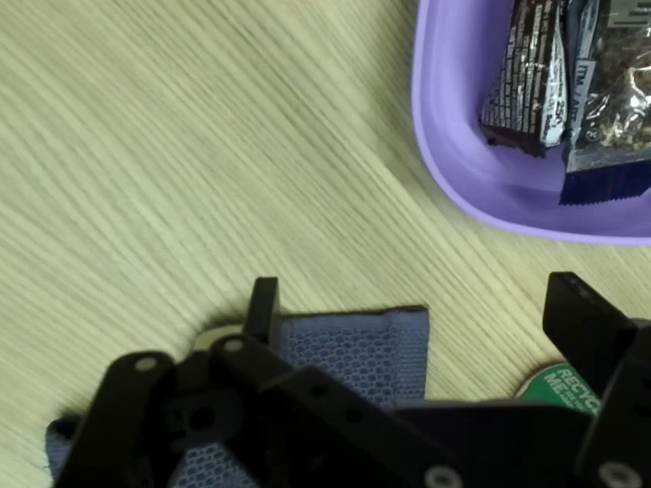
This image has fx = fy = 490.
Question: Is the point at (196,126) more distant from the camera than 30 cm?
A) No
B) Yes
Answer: A) No

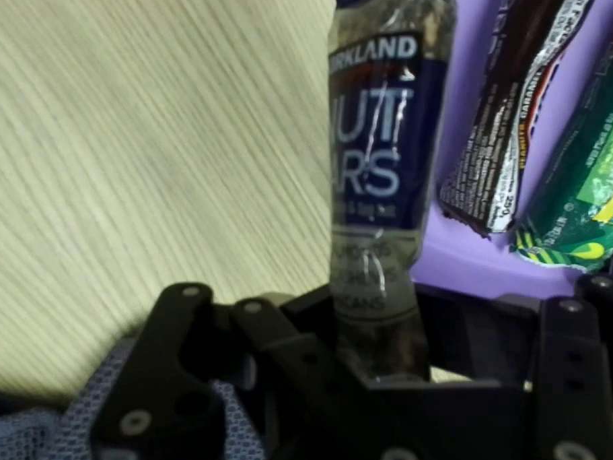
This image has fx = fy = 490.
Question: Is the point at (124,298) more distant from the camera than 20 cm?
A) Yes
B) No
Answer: A) Yes

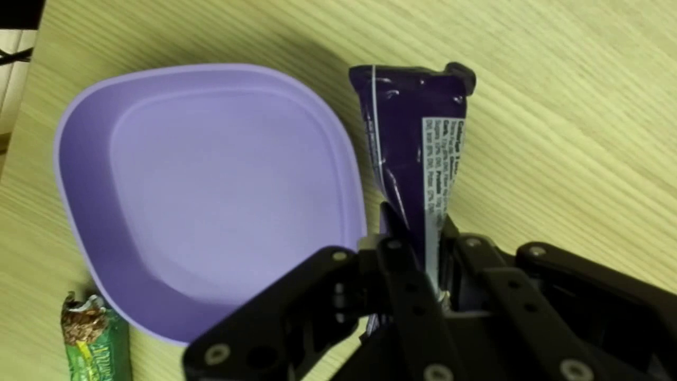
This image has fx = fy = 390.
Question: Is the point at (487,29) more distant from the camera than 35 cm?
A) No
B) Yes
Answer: A) No

